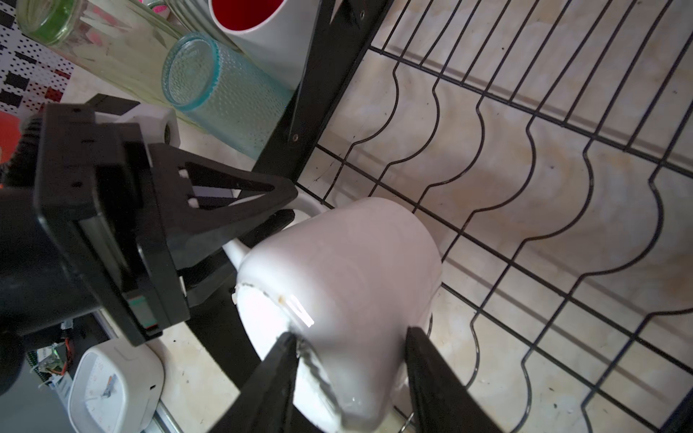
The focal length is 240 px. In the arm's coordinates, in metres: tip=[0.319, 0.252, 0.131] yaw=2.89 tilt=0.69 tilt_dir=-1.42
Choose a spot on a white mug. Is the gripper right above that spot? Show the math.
White mug: at (340, 280)
Going straight down, the gripper lands at: (350, 351)
Error right in the picture ≈ 0.001 m
Error up in the picture ≈ 0.026 m
Picture right, in the arm's axes = (cos(yaw), sin(yaw)) = (cos(2.89), sin(2.89)) = (-0.969, 0.249)
Picture up, in the arm's axes = (-sin(yaw), cos(yaw)) = (-0.249, -0.969)
Move = error right × picture right + error up × picture up = 0.001 × (-0.969, 0.249) + 0.026 × (-0.249, -0.969) = (-0.007, -0.025) m
New position = tip + move = (0.319, 0.252) + (-0.007, -0.025) = (0.312, 0.227) m
Length of the move = √((-0.007)² + (-0.025)²) = 0.026 m
Lined up (within 0.02 m)? 0.026 ≥ 0.02, so no
